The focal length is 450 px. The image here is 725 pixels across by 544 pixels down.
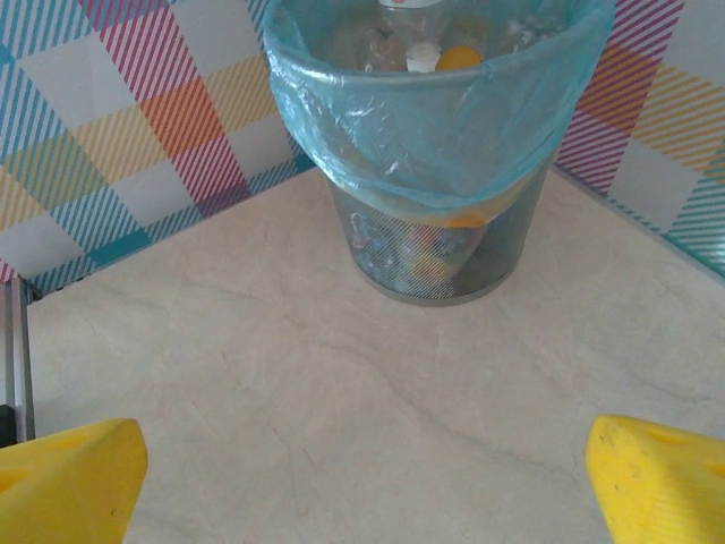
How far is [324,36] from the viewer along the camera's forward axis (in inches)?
16.01

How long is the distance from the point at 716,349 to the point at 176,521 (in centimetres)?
53.1

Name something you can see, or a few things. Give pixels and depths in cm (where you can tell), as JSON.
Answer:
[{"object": "orange cap", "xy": [459, 57]}, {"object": "crinkled translucent blue bag", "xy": [375, 125], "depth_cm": 30.2}]

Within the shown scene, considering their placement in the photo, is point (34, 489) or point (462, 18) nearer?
point (34, 489)

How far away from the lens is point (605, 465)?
8.7 centimetres

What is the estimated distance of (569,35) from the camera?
271mm

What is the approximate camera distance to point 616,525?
84 mm

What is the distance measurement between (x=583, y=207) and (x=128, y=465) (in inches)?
23.10

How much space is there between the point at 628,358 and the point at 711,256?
6.94 inches

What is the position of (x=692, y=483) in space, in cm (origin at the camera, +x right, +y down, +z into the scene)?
(4.9, 3.1, 6.5)

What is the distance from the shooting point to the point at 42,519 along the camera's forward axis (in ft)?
0.214

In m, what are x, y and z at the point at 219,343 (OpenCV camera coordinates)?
(-0.158, 0.081, 0.510)

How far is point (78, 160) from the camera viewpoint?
56.9 cm

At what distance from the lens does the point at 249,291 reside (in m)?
0.552

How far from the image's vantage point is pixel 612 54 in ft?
1.589

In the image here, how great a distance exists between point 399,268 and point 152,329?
311mm

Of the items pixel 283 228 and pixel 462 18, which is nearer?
pixel 462 18

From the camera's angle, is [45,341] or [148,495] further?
[45,341]
